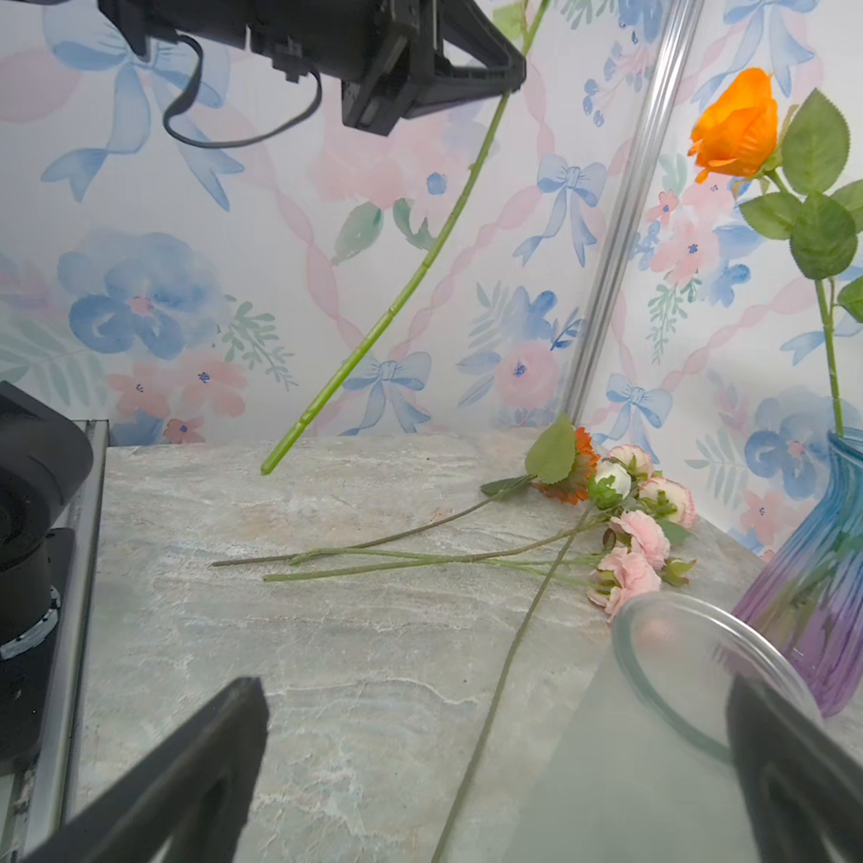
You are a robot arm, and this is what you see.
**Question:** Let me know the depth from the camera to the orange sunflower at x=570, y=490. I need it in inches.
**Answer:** about 25.8 inches

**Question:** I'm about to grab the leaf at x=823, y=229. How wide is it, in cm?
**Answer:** about 4.7 centimeters

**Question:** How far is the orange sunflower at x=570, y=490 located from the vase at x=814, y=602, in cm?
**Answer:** about 30.2 centimeters

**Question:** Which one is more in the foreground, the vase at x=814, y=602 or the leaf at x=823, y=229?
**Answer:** the leaf

